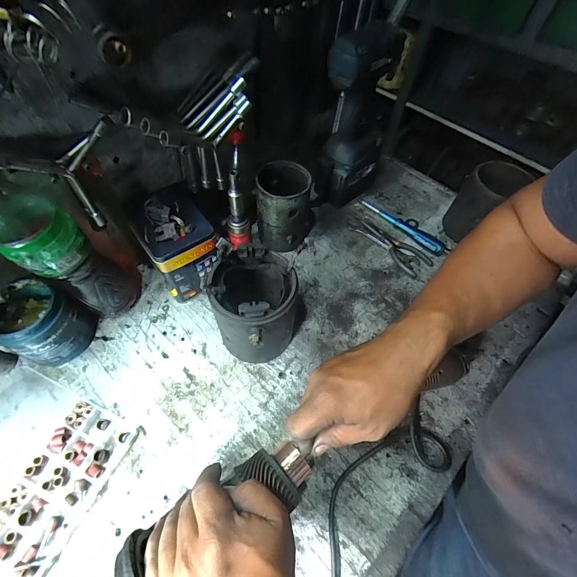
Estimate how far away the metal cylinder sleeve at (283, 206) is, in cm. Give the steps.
Edges: (283, 160), (283, 252)
True size across the line of sight ≈ 16.7 cm
Size in pixels = 252 - 160 = 92 px
Focal length ≈ 310 px
Distance = focal length × true size / size in pixels = 310 × 16.7 / 92 = 56.3 cm
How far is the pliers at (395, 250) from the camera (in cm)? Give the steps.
Edges: (352, 224), (417, 277)
True size across the line of sight ≈ 16.2 cm
Size in pixels = √((417 - 352)² + (277 - 224)²) = 84 px
Distance = focal length × true size / size in pixels = 310 × 16.2 / 84 = 59.8 cm
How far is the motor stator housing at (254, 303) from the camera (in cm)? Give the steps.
Edges: (252, 244), (252, 363)
True size across the line of sight ≈ 16.6 cm
Size in pixels = 363 - 244 = 119 px
Distance = focal length × true size / size in pixels = 310 × 16.6 / 119 = 43.2 cm
